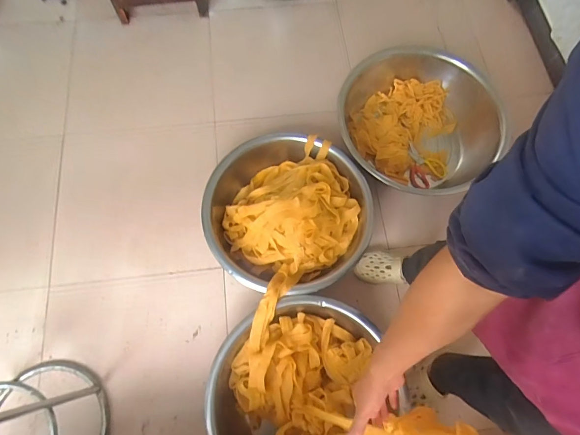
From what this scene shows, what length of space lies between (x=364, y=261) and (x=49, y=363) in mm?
1075

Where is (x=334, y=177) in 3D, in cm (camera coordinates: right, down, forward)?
(15.4, -13.8, 124.1)

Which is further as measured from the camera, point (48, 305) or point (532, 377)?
point (48, 305)

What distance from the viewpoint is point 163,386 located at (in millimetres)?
1141

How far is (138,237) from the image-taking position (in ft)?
4.301

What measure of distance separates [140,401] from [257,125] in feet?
3.554

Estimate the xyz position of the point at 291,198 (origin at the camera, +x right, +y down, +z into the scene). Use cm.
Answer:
(0.4, -6.1, 112.7)

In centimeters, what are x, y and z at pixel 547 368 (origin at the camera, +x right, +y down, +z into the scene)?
(37.1, 21.7, 52.8)

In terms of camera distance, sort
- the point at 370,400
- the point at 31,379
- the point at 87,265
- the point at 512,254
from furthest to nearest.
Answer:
the point at 87,265 → the point at 31,379 → the point at 370,400 → the point at 512,254

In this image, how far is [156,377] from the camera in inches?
45.26

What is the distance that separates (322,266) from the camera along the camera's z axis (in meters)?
1.196

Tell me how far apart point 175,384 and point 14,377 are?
498 millimetres

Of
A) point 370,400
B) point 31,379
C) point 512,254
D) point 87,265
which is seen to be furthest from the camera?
point 87,265

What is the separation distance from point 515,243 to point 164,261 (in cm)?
117.1

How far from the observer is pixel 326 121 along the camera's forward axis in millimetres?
1519

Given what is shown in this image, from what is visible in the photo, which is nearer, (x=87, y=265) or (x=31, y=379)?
(x=31, y=379)

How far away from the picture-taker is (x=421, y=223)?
4.136 feet

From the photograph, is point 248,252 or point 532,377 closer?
point 532,377

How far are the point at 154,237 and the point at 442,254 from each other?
3.687 ft

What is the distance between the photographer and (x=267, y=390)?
1019mm

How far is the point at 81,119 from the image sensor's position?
146.6cm

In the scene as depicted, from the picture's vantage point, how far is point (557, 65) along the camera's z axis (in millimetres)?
1457

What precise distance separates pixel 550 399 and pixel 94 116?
5.590 ft
